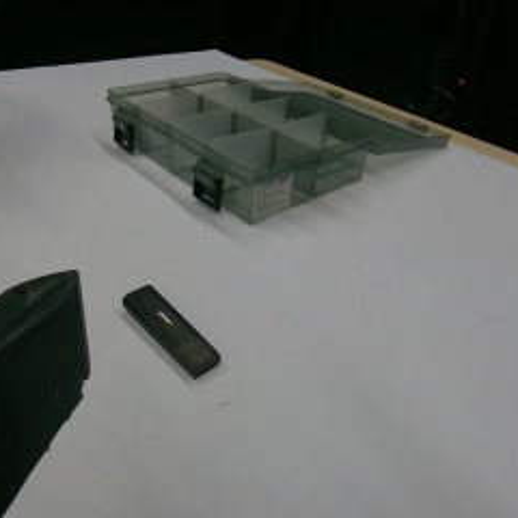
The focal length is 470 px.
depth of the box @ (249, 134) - 34 centimeters.
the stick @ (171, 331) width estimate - 2 centimeters.
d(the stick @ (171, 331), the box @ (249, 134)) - 17 centimeters.
